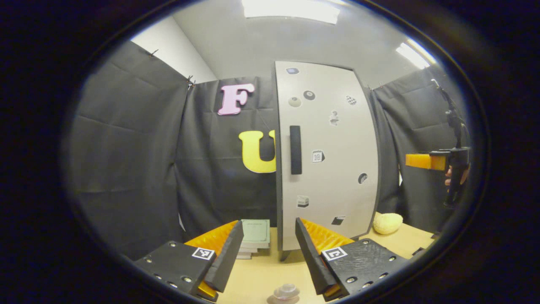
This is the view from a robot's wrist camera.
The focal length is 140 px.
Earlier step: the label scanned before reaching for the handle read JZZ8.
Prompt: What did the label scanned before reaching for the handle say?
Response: The scanned label read JZZ8.

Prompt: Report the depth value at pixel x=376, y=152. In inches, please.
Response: ~15.7 inches

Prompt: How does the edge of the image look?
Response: Dark, with a rounded fisheye border.

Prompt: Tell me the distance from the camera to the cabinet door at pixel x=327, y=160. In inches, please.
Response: ~16.0 inches

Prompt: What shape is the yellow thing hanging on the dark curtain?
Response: It is shaped like the letter U.

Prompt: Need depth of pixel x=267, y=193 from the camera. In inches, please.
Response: ~35.6 inches

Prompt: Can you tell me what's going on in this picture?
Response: A fisheye view shows a gripper with two dark and orange fingers facing a pale door-like panel with a black handle, with dark curtains and two colourful letters behind it.

